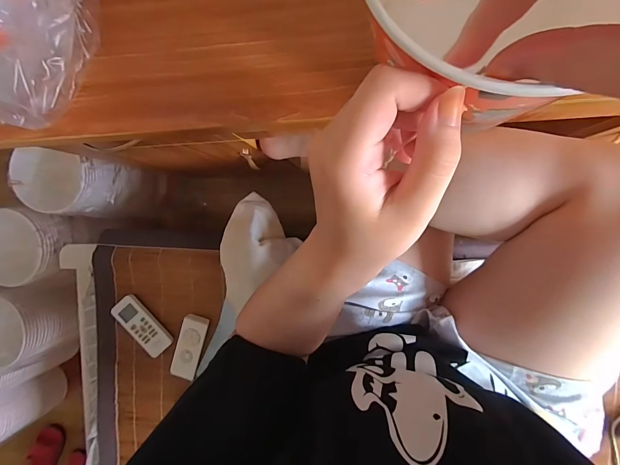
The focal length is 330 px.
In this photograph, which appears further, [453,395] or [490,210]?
[490,210]

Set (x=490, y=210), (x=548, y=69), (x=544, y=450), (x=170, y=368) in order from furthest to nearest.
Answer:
(x=170, y=368) > (x=490, y=210) > (x=544, y=450) > (x=548, y=69)

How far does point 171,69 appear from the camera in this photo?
28.0cm

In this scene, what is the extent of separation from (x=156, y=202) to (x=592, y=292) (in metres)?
0.95

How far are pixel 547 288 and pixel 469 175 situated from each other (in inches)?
5.99

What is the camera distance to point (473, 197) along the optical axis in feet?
1.20

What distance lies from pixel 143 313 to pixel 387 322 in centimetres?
47.6

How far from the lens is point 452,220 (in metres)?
0.39

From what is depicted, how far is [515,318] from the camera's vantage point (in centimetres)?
38.8

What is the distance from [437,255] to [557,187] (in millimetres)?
170

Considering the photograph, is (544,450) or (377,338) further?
(377,338)

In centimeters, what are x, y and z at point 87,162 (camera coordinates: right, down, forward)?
(-44.6, -14.1, 66.3)

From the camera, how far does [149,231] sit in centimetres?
98.8

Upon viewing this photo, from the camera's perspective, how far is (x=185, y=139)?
0.46m

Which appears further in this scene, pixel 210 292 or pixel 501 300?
pixel 210 292

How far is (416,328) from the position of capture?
453mm

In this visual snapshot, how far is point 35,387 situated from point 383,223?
116.0cm

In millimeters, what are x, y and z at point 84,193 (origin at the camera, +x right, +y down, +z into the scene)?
(-456, -79, 669)

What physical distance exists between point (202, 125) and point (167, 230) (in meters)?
0.83

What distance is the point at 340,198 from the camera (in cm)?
16.8

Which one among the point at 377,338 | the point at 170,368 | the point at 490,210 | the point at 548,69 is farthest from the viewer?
the point at 170,368

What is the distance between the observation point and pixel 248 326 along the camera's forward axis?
13.63 inches

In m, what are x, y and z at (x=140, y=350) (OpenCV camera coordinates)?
(-0.345, 0.241, 0.674)
